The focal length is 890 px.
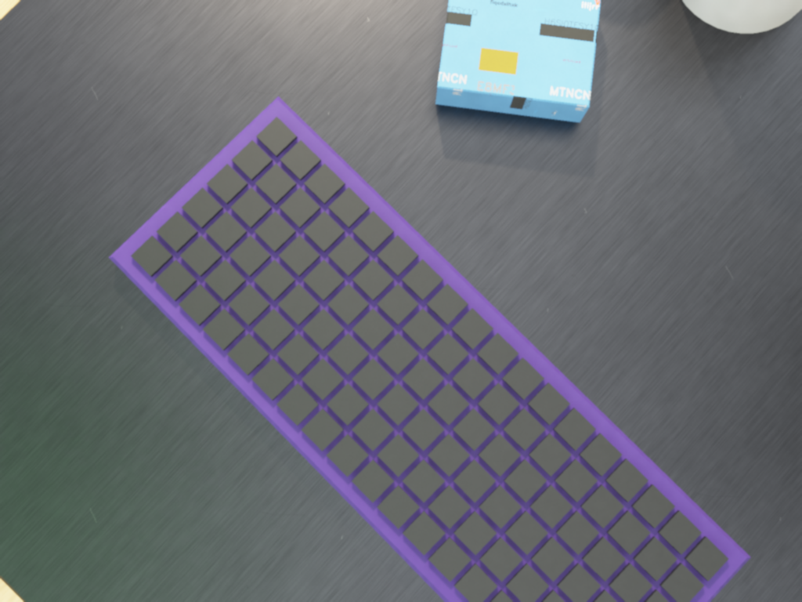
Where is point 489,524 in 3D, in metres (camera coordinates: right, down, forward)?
(0.046, 0.118, 0.468)

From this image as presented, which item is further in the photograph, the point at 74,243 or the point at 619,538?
the point at 74,243

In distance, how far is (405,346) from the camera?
18.80 inches

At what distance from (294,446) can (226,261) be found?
0.107 m

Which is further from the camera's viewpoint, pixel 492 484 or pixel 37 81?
pixel 37 81

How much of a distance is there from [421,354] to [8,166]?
0.853 feet

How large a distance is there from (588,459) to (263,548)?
18.1 centimetres

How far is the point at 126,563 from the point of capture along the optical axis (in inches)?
18.86

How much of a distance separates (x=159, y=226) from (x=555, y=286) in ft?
0.731

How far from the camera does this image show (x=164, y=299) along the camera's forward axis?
484mm

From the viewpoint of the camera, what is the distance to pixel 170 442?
0.488 metres

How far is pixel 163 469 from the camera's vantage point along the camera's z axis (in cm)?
48.6

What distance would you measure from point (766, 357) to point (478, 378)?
0.536 ft

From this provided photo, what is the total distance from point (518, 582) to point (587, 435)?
84 mm

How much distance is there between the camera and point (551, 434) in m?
0.474

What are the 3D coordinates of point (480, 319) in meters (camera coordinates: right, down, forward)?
(0.043, 0.010, 0.479)

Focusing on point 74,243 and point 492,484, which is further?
point 74,243

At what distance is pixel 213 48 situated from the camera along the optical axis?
0.517 meters

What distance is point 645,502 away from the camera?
46.7cm

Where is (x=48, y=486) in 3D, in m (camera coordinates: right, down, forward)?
(-0.193, 0.101, 0.484)

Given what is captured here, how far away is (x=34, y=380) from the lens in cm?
49.2
